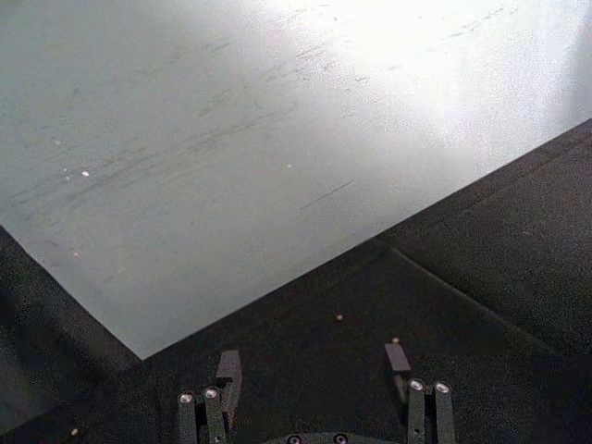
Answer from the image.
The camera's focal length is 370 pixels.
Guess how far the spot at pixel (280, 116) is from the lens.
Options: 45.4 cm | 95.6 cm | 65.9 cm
65.9 cm

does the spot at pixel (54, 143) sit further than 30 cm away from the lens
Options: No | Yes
Yes

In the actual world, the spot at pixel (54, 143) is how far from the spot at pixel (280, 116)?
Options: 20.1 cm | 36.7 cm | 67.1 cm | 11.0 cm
36.7 cm

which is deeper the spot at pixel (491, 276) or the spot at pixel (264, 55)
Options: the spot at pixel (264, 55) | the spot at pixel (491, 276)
the spot at pixel (264, 55)

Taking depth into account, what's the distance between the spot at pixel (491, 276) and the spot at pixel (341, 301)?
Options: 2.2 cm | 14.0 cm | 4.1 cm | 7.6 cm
14.0 cm

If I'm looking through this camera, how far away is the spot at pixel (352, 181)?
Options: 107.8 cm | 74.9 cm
74.9 cm

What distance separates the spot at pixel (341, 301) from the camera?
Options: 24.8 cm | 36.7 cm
36.7 cm

